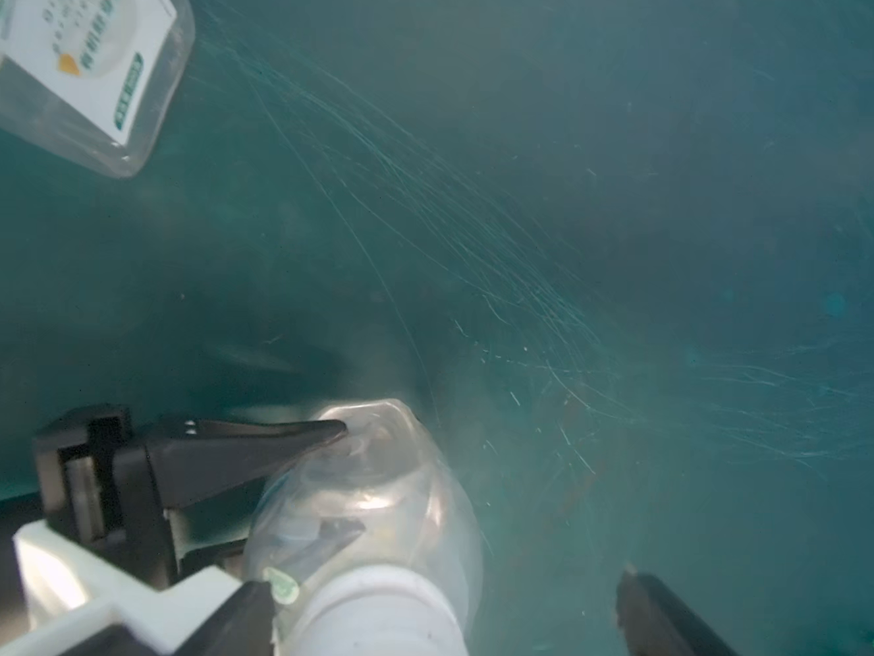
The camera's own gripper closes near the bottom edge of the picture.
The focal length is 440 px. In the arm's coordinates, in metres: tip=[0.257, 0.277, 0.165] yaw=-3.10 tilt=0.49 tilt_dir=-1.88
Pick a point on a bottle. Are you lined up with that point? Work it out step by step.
Bottle: pixel (62, 60)
Where the gripper would land: (437, 601)
Offset right in the image ≈ -0.119 m
Offset up in the image ≈ 0.145 m
Image right, in the arm's axes = (cos(yaw), sin(yaw)) = (cos(-3.10), sin(-3.10)) = (-0.999, -0.042)
Image up, in the arm's axes = (-sin(yaw), cos(yaw)) = (0.042, -0.999)
Move = offset right · image right + offset up · image up = -0.119 · (-0.999, -0.042) + 0.145 · (0.042, -0.999) = (0.125, -0.140) m
Goal = tip + move = (0.257, 0.277) + (0.125, -0.140) = (0.382, 0.137) m
Length of the move = √(0.125² + (-0.140)²) = 0.188 m
Lined up (within 0.02 m)? 0.188 ≥ 0.02, so no
